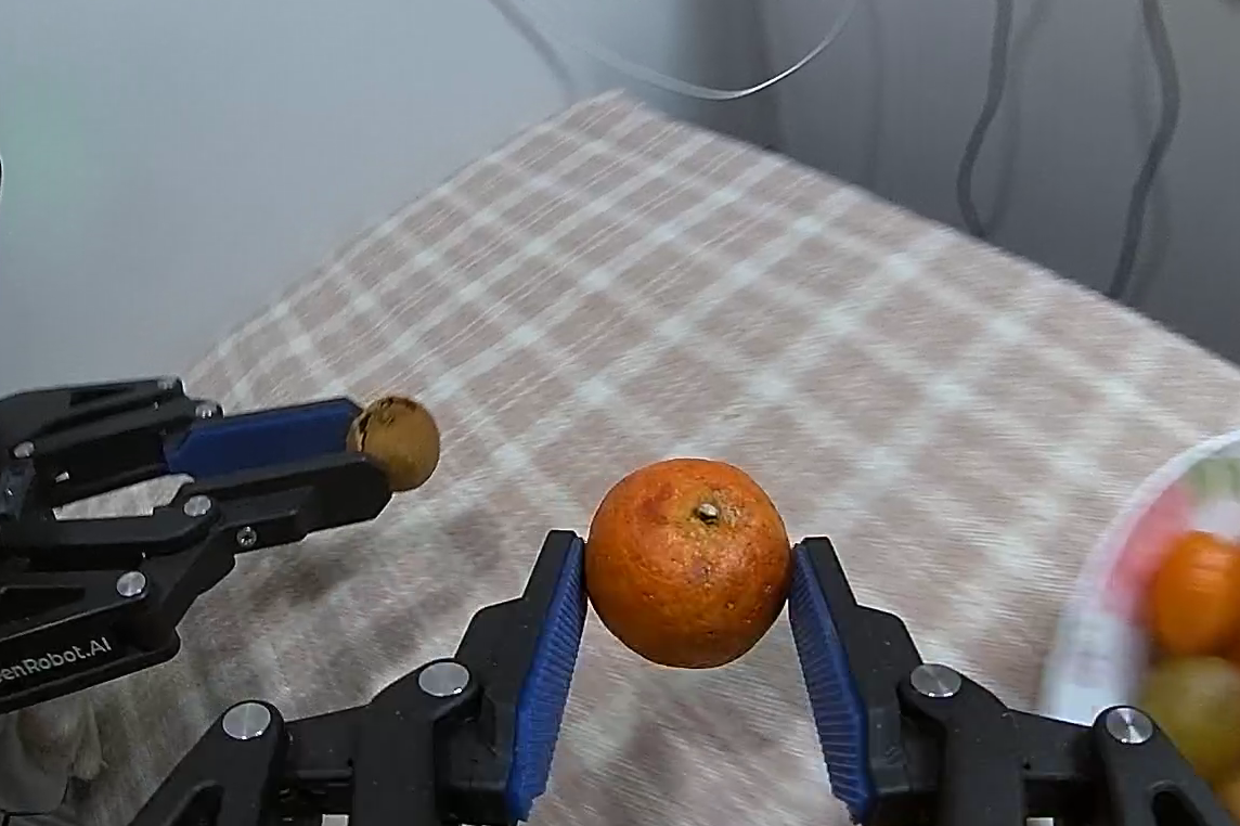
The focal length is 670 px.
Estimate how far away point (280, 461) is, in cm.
15.9
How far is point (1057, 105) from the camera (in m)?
0.349
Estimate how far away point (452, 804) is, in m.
0.061
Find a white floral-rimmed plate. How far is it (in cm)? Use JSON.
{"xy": [1219, 485], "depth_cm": 13.4}
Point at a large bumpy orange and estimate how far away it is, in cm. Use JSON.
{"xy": [689, 549], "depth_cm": 10.6}
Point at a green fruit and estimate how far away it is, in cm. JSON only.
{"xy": [1202, 700], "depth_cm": 9.5}
